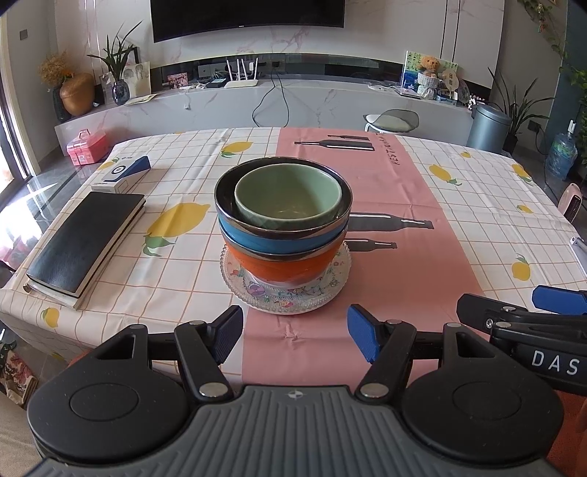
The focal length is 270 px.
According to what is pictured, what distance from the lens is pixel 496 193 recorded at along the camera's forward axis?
46.5 centimetres

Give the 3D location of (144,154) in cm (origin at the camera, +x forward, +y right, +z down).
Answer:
(55.7, -35.7, -21.6)

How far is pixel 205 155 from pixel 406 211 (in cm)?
40.6

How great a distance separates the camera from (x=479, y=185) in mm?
480

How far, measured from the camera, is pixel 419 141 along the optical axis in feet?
2.020

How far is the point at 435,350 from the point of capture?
0.088m

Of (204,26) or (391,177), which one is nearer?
(391,177)

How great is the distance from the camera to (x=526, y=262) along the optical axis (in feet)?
1.066

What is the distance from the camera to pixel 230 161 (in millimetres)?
505

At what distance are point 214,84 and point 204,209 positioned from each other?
4.749 feet

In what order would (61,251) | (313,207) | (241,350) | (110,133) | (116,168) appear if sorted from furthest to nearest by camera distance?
(110,133) > (116,168) > (61,251) > (313,207) > (241,350)

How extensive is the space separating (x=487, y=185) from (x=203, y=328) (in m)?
0.621

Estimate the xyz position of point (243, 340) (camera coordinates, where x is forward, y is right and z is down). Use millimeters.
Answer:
(251, -49, 93)

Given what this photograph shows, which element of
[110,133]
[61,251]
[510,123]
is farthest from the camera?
[110,133]

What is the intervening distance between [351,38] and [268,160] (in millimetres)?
1623

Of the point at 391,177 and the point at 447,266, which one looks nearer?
the point at 447,266

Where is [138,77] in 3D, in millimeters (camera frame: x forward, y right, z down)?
(1420, -1094, -1173)

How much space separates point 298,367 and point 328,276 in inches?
4.08

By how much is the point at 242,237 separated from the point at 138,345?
0.149 m

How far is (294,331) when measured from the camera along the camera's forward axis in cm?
25.9

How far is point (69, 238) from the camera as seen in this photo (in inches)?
12.44

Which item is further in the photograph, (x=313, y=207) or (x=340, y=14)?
(x=340, y=14)

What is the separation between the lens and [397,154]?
21.40 inches
